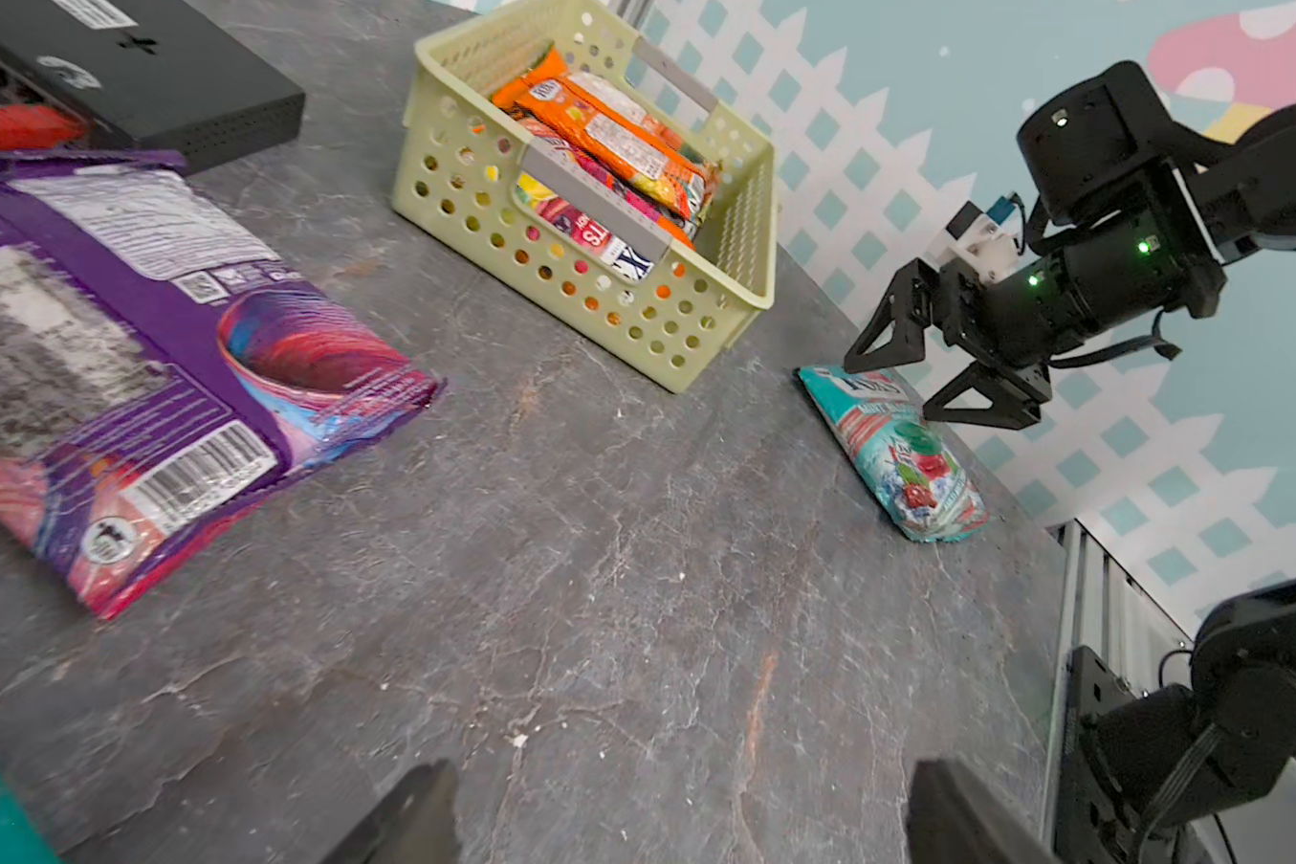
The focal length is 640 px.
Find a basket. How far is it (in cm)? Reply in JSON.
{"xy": [541, 282], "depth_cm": 36.1}
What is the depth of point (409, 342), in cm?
30.2
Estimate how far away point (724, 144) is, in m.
0.571
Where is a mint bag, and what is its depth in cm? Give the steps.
Position in the image: (905, 466)
Opposite edges: (835, 365), (960, 540)
Size in pixels = √((960 - 835)² + (540 - 365)²) = 215 px
Real size ≈ 15.3 cm
Depth = focal length × real size / size in pixels = 640 × 15.3 / 215 = 45.5 cm
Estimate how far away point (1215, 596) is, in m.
0.606
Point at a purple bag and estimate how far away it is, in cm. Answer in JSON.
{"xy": [46, 353], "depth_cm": 18.6}
